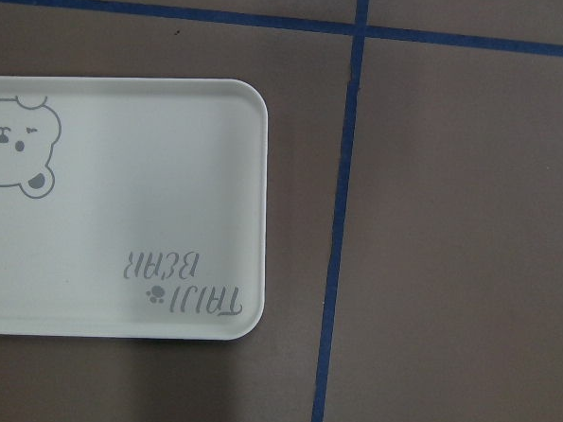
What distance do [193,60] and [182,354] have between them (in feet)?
0.850

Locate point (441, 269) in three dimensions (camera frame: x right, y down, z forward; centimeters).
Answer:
(14.0, 5.1, 38.3)

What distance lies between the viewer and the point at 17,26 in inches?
15.16

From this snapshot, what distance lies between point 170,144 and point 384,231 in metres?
0.202

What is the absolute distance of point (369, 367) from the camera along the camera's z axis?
38.5 centimetres

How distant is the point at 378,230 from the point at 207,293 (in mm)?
159

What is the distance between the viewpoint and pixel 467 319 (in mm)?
383

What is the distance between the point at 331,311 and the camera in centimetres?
38.5

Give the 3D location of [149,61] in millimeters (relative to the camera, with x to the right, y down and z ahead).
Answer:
(-115, -132, 384)

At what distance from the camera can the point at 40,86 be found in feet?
1.254

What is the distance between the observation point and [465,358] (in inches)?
15.11

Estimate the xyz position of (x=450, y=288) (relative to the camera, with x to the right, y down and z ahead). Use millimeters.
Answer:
(148, 68, 383)

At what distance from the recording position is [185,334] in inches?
15.01

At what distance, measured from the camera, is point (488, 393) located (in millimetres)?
384

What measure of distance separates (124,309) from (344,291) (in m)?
0.194

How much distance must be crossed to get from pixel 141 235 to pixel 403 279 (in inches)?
9.18

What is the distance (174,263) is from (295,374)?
0.144 metres

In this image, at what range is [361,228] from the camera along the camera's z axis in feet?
1.258
